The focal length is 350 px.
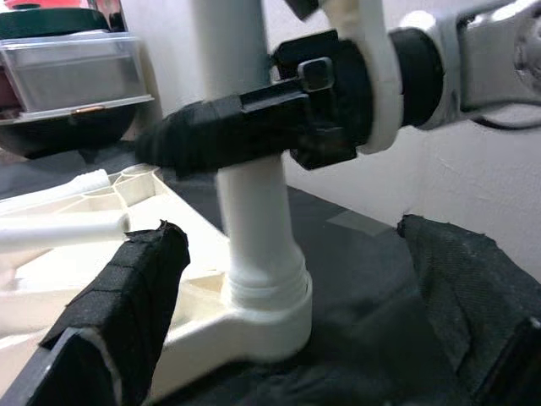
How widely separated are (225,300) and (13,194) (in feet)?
1.593

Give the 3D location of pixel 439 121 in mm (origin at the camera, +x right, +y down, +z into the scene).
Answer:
(81, -41, 164)

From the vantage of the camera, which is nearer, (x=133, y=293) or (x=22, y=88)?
(x=133, y=293)

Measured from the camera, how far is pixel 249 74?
0.156 metres

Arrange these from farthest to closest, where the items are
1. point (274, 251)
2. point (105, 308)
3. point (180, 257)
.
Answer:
point (274, 251)
point (180, 257)
point (105, 308)

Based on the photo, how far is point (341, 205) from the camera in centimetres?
43.8

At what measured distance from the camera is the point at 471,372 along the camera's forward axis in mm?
69

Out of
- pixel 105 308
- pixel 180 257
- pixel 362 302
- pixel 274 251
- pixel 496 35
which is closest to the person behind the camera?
pixel 105 308

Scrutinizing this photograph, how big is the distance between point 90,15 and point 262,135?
841 millimetres

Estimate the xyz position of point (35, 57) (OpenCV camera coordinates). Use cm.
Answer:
(-48.7, -30.7, 69.7)

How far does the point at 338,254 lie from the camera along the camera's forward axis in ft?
1.107

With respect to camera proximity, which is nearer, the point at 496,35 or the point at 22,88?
the point at 496,35

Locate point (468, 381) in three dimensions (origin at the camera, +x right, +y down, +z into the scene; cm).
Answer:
(4.0, 3.6, 6.9)

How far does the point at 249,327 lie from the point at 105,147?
0.700 m

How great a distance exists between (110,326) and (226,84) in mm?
122

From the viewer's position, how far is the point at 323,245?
0.355 meters

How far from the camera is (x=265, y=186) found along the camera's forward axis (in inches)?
7.26

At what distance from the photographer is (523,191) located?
27.2 centimetres

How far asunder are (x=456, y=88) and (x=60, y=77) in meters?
0.823

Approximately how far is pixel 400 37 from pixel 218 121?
89 millimetres

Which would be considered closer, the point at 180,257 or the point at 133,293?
the point at 133,293

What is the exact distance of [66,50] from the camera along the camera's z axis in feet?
2.350

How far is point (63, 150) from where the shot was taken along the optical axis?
78.8cm
